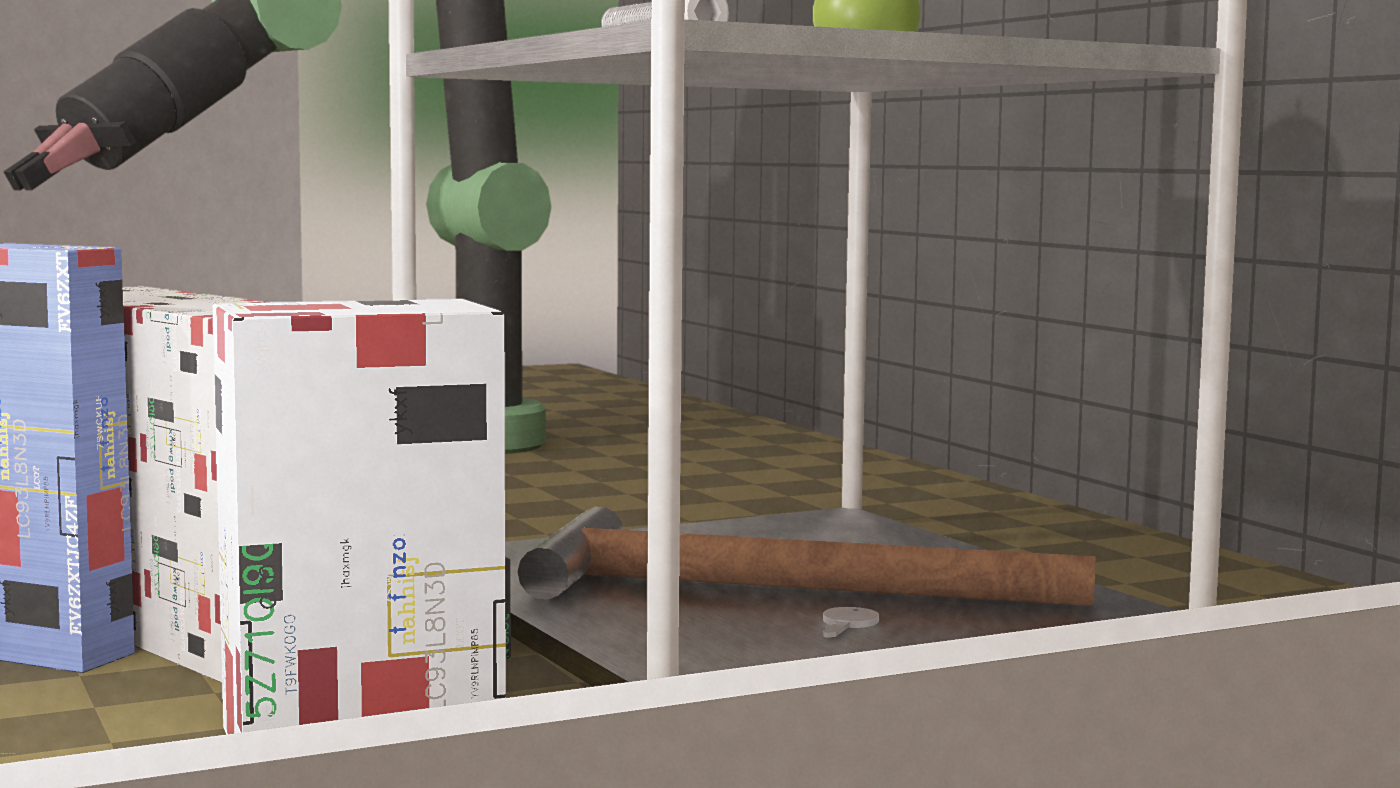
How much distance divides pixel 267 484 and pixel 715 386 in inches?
46.64

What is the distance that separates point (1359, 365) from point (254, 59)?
798 millimetres

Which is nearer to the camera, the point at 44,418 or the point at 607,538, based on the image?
the point at 44,418

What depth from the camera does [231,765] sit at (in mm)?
355

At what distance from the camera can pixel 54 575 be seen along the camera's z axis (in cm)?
79.6

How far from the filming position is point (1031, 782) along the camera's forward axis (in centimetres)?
44.5

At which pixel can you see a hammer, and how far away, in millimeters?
[807, 565], 906 millimeters

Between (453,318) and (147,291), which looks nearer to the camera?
(453,318)

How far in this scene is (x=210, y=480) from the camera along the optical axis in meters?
0.776

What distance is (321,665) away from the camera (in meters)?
0.670

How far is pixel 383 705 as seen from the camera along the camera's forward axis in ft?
2.234

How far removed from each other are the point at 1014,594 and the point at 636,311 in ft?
3.771

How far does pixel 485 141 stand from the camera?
4.513 feet

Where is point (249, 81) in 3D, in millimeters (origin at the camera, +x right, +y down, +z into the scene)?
(-1547, -1073, 6056)

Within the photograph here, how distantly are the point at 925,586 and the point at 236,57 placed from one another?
2.222 ft

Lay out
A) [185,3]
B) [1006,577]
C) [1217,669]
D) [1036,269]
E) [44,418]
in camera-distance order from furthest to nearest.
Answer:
[185,3], [1036,269], [1006,577], [44,418], [1217,669]

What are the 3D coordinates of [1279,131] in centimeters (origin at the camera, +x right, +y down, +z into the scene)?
(36.1, -16.3, 109.7)

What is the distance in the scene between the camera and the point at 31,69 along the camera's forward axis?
16.864 ft
